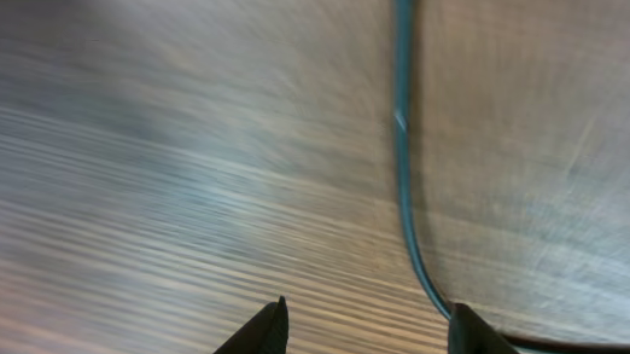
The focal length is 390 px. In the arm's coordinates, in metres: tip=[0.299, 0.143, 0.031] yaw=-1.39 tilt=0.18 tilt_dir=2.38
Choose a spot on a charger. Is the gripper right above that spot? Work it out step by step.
Charger: at (402, 179)
Going straight down, the gripper lands at: (387, 218)
Gap right in the picture ≈ 0.004 m
Gap up in the picture ≈ 0.016 m
Picture right, in the arm's axes = (cos(yaw), sin(yaw)) = (cos(-1.39), sin(-1.39)) = (0.180, -0.984)
Picture up, in the arm's axes = (-sin(yaw), cos(yaw)) = (0.984, 0.180)
Move = gap right × picture right + gap up × picture up = 0.004 × (0.180, -0.984) + 0.016 × (0.984, 0.180) = (0.016, -0.001) m
New position = tip + move = (0.299, 0.143) + (0.016, -0.001) = (0.315, 0.142) m
Distance to move = √(0.016² + (-0.001)²) = 0.016 m
Lined up (within 0.02 m)? 0.016 < 0.02, so yes
